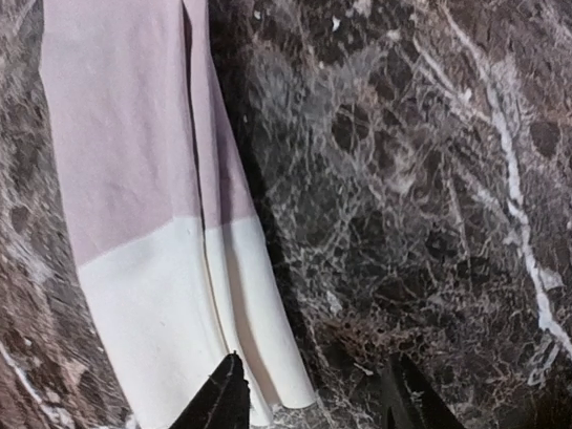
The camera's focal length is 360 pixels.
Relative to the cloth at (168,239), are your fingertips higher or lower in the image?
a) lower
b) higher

a) lower

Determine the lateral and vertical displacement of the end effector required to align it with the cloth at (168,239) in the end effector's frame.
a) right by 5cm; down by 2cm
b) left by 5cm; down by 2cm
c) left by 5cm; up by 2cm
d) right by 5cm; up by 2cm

c) left by 5cm; up by 2cm

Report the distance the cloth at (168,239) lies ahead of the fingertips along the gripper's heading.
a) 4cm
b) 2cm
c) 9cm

a) 4cm

